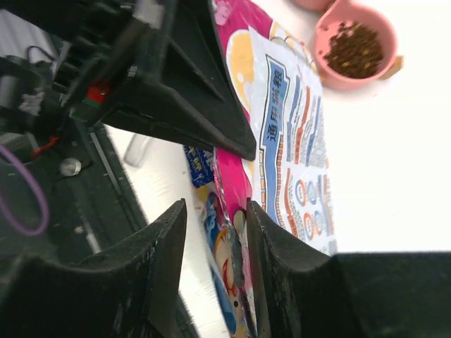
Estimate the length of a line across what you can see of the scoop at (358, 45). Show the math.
Real size ≈ 12.2 cm
Endpoints: (314, 45), (397, 45)
Apparent size = 397 - 314 = 83 px
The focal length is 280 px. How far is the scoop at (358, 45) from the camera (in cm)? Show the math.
Depth = focal length · real size / apparent size = 280 · 12.2 / 83 = 41.2 cm
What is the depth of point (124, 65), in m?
0.101
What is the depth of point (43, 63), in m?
0.459
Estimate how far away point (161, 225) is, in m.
0.106
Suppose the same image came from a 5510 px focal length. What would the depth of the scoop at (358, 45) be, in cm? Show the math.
Depth = focal length · real size / apparent size = 5510 · 12.2 / 83 = 809.9 cm
